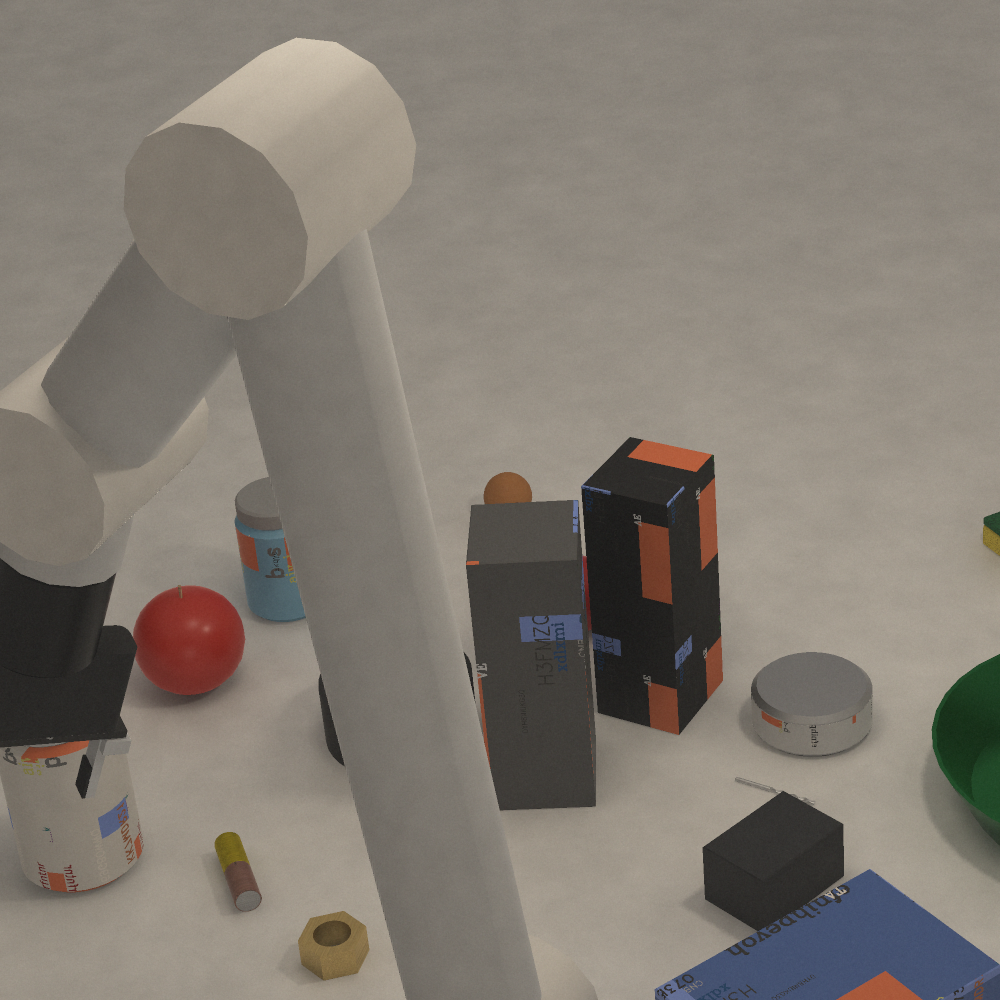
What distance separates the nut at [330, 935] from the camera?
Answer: 158 centimeters
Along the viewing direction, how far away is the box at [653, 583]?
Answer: 168 centimeters
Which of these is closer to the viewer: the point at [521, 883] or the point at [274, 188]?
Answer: the point at [274, 188]
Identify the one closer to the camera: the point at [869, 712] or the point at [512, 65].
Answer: the point at [869, 712]
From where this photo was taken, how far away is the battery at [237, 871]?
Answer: 163 centimeters
